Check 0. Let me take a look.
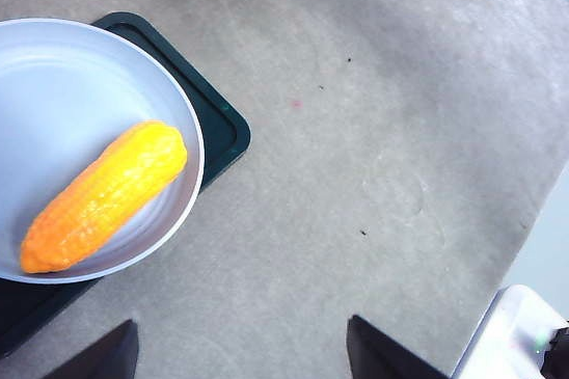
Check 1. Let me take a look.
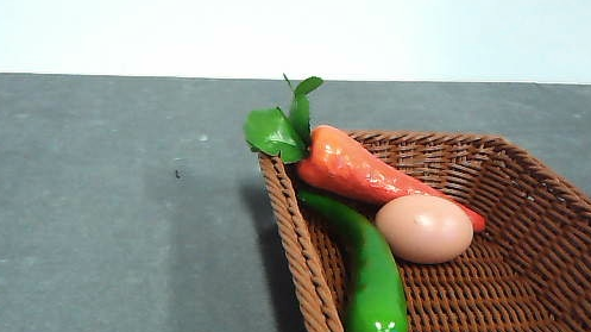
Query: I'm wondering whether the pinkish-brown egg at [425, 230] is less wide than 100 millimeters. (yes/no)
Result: Yes
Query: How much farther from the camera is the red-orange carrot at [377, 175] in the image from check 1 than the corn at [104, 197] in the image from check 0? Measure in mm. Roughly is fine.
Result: 68
